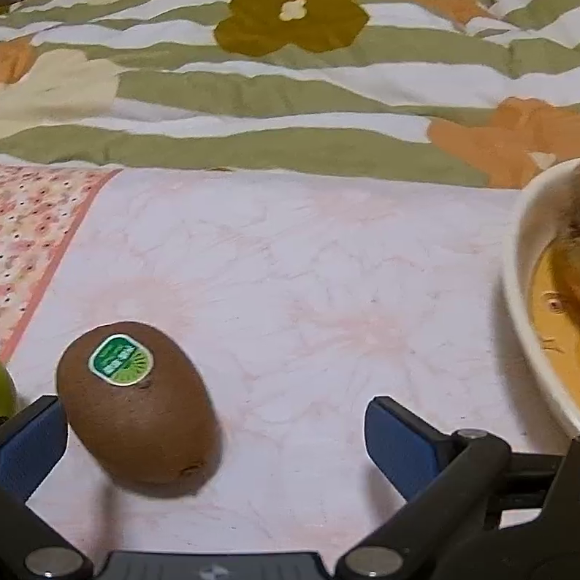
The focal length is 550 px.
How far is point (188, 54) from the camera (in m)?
0.81
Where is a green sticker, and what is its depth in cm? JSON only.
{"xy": [120, 361], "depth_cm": 18.0}
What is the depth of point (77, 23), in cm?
97.2
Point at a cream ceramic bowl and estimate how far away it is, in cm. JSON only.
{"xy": [538, 209], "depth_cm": 21.5}
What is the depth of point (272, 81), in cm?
71.8
